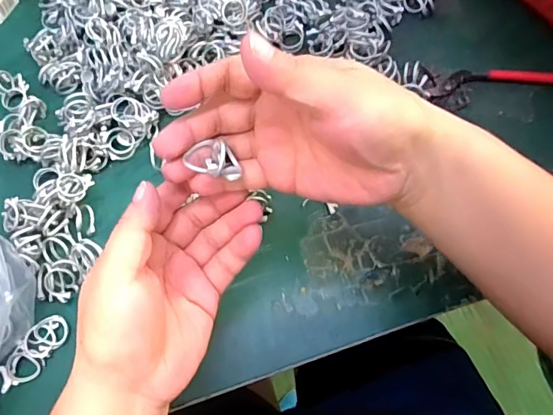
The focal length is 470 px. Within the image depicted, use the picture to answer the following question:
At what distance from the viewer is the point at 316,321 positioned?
33.8cm

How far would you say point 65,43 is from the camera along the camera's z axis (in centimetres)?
40.0

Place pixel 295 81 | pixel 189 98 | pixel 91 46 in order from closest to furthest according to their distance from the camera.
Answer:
1. pixel 295 81
2. pixel 189 98
3. pixel 91 46

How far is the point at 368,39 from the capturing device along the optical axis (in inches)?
15.77

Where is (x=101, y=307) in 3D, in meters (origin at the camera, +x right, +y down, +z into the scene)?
(-0.083, 0.047, 0.211)

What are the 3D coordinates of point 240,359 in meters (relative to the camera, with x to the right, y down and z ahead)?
(-0.026, 0.105, 0.326)

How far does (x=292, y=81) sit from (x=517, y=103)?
27.8 cm

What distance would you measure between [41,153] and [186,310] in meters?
0.19

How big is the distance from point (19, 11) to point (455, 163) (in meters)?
0.43

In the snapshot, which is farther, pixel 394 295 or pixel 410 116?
pixel 394 295

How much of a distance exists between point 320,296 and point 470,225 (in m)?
0.13

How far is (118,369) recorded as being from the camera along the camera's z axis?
8.30 inches

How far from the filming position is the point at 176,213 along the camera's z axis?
0.911 ft

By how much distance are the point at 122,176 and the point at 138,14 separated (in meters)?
0.15

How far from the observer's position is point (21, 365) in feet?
1.01

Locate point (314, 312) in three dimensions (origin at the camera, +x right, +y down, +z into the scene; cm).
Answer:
(2.5, 7.4, 34.0)

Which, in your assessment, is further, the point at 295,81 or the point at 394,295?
the point at 394,295

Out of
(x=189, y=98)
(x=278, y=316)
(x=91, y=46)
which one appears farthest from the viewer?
(x=91, y=46)

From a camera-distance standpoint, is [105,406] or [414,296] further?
[414,296]

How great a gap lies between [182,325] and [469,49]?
0.35 m

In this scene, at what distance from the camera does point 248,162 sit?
0.867 ft

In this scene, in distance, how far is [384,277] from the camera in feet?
1.16

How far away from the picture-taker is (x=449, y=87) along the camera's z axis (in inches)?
16.00
